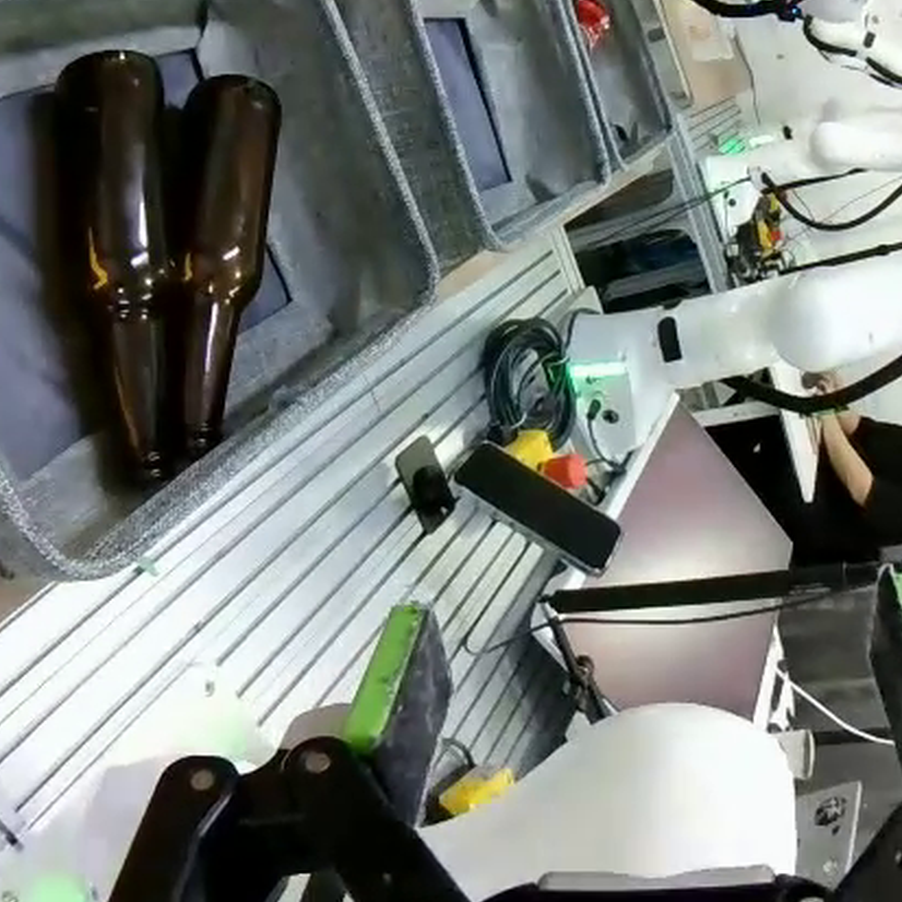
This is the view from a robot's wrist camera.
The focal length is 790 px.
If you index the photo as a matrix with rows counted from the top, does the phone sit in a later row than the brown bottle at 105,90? yes
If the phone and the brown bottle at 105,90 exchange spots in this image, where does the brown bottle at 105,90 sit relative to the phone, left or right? right
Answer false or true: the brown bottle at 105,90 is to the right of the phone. false
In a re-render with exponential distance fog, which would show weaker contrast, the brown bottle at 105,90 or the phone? the phone
